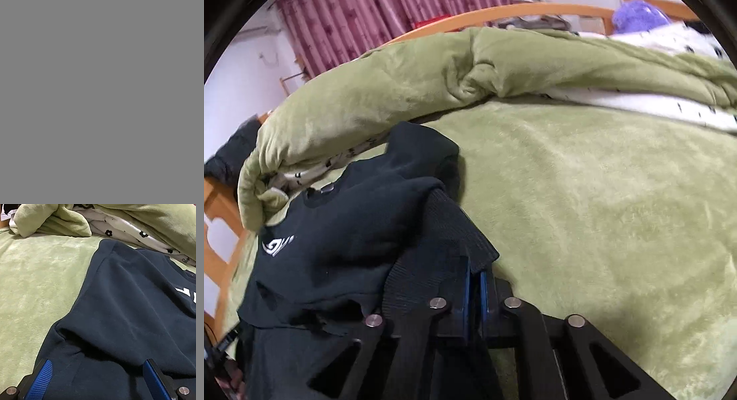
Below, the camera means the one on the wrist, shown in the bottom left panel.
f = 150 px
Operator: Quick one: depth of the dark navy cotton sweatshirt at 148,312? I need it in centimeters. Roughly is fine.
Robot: 17 cm, roughly.
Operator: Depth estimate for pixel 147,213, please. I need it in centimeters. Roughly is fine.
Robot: The depth is 35 cm.
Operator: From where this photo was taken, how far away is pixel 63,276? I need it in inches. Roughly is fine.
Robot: Estimated at 10 in.
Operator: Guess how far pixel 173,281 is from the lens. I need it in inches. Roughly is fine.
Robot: I'd say 11 in.
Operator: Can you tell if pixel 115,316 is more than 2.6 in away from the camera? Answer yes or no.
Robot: Yes
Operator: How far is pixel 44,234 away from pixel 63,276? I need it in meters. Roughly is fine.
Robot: Close to 0.30 m.
